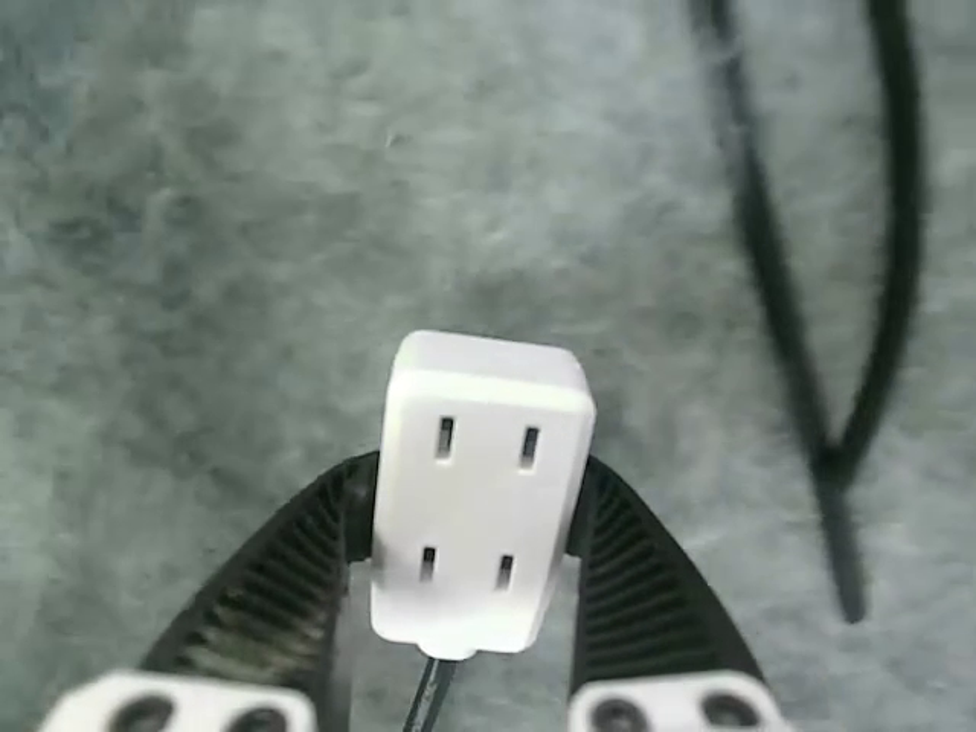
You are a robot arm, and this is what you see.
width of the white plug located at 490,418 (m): 0.033
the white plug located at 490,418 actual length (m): 0.059
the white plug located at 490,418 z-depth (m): 0.108
